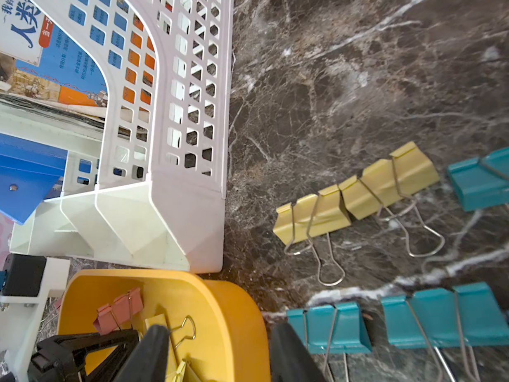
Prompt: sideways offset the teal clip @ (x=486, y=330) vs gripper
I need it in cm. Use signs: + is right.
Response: +12.7

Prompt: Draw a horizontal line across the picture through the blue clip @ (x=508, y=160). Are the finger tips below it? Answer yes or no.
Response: Yes

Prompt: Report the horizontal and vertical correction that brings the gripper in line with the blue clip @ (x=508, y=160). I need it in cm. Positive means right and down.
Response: (+14.9, -3.4)

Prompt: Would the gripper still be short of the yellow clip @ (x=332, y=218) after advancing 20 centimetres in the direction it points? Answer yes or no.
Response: No

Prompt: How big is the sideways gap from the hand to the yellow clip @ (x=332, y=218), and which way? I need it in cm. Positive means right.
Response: +7.8

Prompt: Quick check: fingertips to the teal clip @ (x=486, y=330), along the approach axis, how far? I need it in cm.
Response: 2.6

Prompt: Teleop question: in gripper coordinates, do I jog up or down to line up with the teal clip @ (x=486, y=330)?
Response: down

